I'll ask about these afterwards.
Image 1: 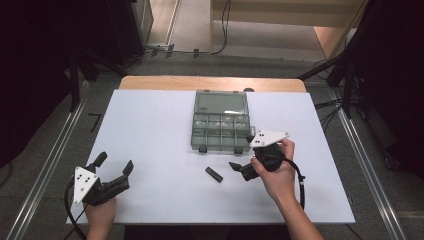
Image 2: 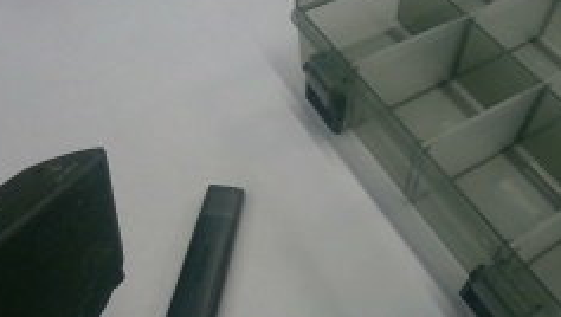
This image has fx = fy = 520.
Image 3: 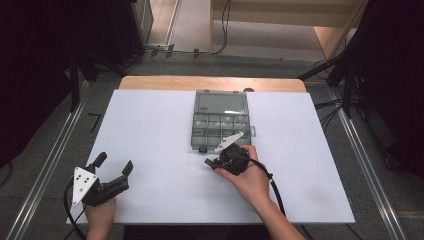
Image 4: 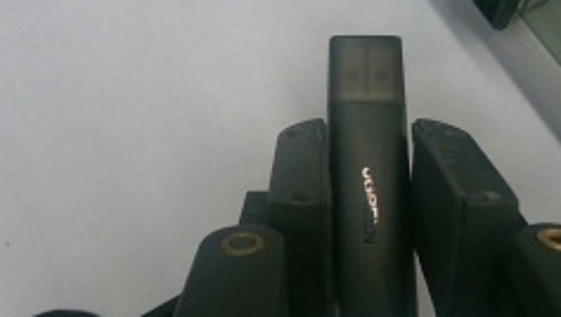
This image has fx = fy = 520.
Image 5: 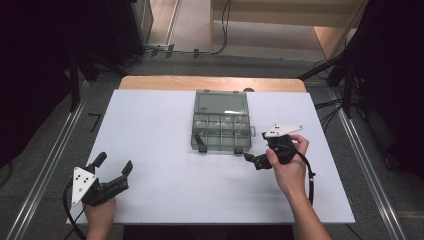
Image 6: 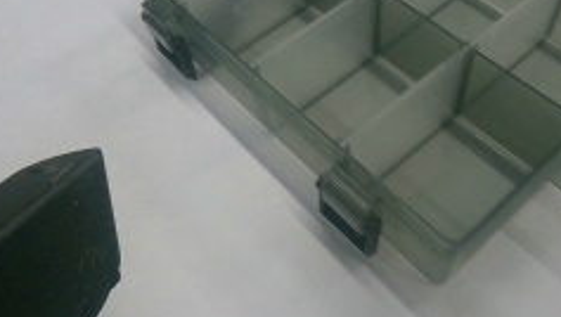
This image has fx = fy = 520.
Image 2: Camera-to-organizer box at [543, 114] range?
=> The camera is 209 millimetres from the organizer box at [543, 114].
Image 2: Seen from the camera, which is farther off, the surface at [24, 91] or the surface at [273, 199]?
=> The more distant is the surface at [24, 91].
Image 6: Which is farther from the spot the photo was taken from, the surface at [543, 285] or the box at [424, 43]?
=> The farther one is the box at [424, 43].
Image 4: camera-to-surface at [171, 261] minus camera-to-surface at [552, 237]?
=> Depth difference is 69 millimetres.
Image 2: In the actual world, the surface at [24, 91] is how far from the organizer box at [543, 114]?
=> ~247 millimetres
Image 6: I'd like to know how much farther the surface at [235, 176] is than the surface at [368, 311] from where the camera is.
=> The gap is 38 millimetres.
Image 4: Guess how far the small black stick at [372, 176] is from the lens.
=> The small black stick at [372, 176] sits about 101 millimetres away.
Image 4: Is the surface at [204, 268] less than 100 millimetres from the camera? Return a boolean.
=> True
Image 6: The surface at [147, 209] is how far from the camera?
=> It's about 212 millimetres away.
